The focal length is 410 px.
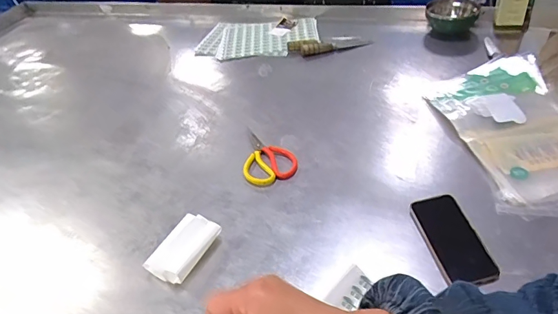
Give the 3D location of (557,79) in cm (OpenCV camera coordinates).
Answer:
(59.8, -16.8, 83.3)

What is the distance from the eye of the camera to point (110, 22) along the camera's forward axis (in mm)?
1690

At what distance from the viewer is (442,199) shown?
2.169ft

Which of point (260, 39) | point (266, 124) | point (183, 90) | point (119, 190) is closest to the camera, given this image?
point (119, 190)

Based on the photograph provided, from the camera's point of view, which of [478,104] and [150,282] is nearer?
[150,282]

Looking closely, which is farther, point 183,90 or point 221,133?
point 183,90

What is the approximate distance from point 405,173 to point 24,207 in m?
0.732

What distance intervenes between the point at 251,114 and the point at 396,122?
327 mm

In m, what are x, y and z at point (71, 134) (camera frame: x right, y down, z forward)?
(-0.479, -0.051, 0.996)

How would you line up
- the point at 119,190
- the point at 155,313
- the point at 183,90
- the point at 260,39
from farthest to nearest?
the point at 260,39
the point at 183,90
the point at 119,190
the point at 155,313

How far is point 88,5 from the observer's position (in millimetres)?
1656

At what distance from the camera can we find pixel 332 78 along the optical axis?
1050 mm

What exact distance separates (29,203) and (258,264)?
19.70 inches

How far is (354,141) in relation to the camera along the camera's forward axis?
83.2 centimetres

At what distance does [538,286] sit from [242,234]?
456mm

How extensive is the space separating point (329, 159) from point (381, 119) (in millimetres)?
180

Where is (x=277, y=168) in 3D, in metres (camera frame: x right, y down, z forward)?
(-0.002, 0.024, 0.799)

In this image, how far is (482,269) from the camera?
0.555 metres

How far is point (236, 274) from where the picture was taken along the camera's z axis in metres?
0.626

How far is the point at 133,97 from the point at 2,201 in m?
0.407

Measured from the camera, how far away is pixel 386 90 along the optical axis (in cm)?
99.0

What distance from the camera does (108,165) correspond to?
0.891 metres

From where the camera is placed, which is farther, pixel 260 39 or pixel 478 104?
pixel 260 39
